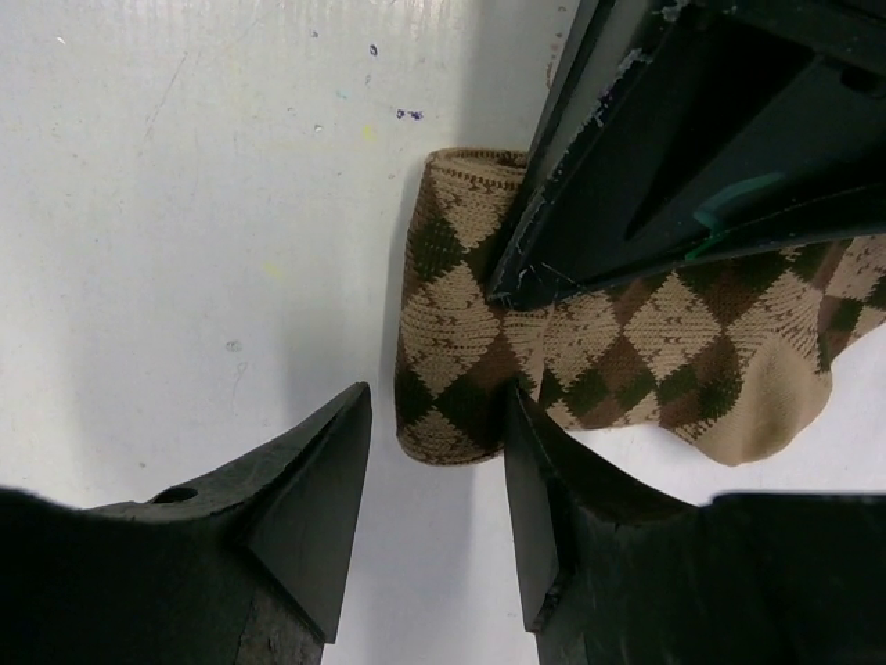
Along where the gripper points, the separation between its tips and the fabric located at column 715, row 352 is 18 millimeters.
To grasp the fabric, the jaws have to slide right.
